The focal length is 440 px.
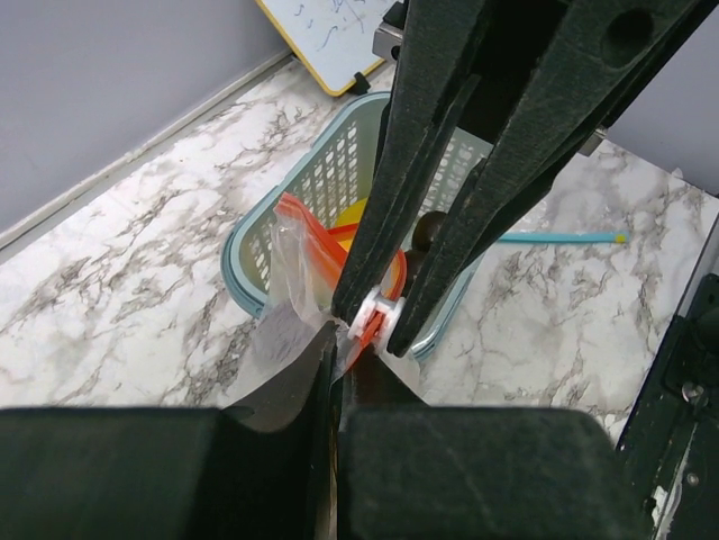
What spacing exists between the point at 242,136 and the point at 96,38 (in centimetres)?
21.1

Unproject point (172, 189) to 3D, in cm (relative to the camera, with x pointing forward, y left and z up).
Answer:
(60.8, 26.5, 12.0)

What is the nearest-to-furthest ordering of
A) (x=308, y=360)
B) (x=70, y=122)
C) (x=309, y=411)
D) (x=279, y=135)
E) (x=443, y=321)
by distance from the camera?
(x=309, y=411) < (x=308, y=360) < (x=443, y=321) < (x=70, y=122) < (x=279, y=135)

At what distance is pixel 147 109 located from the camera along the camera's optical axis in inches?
24.77

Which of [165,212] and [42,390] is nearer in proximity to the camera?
[42,390]

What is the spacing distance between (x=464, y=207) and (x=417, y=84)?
27 mm

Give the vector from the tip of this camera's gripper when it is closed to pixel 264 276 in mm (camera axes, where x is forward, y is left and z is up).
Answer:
(303, 94, 18)

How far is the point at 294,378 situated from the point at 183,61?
67.5 centimetres

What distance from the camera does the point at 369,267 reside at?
0.105 metres

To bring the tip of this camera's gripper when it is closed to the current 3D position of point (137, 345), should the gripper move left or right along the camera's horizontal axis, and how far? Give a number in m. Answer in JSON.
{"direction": "left", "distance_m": 0.251}

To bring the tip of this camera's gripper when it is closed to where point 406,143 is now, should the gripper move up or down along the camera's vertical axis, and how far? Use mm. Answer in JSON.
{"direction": "up", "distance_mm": 47}

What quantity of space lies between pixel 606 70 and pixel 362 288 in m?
0.067

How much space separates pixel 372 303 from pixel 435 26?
0.059 metres

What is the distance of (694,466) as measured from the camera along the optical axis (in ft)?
1.571

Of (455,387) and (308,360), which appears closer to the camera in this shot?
(308,360)

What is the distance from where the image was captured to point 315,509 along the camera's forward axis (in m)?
0.067

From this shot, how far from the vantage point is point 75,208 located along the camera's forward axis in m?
0.584

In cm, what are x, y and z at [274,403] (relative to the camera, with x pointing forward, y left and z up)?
(8.0, 1.6, -2.3)

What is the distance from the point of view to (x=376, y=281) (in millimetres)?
108

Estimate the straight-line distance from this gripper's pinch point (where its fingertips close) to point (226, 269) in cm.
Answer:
24.0

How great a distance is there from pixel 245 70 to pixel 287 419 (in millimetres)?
778

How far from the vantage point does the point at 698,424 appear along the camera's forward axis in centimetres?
50.1

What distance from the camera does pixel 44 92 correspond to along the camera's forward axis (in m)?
0.505

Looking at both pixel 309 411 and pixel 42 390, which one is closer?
pixel 309 411

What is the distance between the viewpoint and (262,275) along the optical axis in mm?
445

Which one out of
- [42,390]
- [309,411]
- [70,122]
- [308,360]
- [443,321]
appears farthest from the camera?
[70,122]

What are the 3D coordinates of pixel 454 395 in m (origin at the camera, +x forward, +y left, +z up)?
(0.501, -0.103, -0.136)
